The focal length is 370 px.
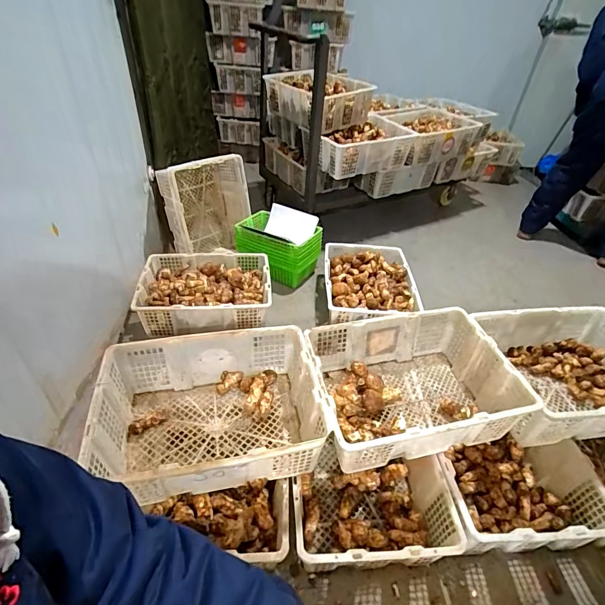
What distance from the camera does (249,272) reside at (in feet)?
5.048

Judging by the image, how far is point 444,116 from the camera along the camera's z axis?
2125mm

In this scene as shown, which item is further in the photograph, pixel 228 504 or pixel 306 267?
pixel 306 267

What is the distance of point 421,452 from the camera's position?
2.831 ft

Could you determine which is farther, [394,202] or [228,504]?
[394,202]

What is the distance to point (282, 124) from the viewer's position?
1.950 metres

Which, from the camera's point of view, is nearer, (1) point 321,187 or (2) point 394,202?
(1) point 321,187

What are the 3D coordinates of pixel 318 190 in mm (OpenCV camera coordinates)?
(87, -620, 2031)

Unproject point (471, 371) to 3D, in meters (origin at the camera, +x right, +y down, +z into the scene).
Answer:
(0.484, 0.197, 1.051)

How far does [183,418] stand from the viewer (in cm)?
92.1

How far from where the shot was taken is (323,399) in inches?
32.06

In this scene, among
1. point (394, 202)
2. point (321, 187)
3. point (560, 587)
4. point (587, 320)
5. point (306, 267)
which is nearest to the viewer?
point (560, 587)

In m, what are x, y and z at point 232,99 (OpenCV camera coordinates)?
(-0.470, -1.368, 2.469)

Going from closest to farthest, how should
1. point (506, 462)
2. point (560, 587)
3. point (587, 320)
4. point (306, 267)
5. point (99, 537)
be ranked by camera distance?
point (99, 537), point (560, 587), point (506, 462), point (587, 320), point (306, 267)

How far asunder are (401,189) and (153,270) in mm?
1418

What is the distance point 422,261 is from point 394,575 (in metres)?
1.497

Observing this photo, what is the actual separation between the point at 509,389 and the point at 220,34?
2.208 meters

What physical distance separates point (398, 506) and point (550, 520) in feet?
1.222

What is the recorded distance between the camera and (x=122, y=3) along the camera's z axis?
4.930 feet

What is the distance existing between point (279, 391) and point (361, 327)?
0.289 meters

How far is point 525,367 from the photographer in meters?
1.116

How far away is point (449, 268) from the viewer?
6.403 ft

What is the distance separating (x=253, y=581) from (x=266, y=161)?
211.5 cm
